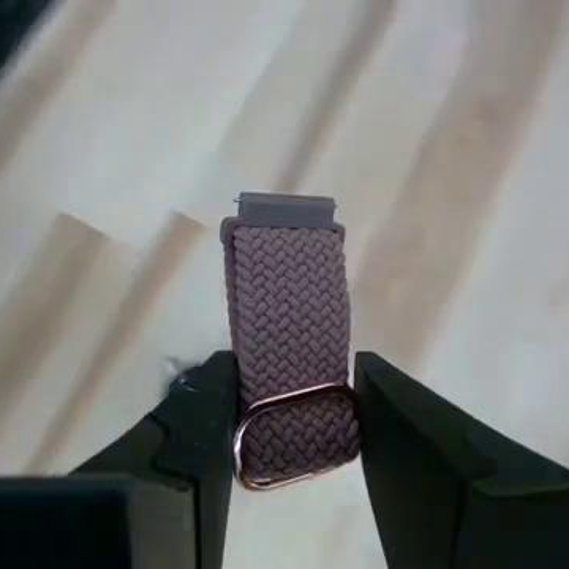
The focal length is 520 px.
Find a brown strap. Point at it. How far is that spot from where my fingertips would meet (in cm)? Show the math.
Where the fingertips would meet: at (296, 374), depth ≈ 10.9 cm
Brown strap: at (288, 301), depth ≈ 9.6 cm
Ahead = object depth − fingertip depth = 9.6 − 10.9 = -1.3 cm
Right of the fingertips ≈ -0.3 cm
Down from the fingertips ≈ -1.6 cm
Total distance = √(ahead² + right² + down²) = √((-1.3)² + (-0.3)² + (-1.6)²) = 2.1 cm
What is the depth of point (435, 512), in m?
0.066
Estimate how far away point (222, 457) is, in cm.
7.7
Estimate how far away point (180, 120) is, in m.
0.237
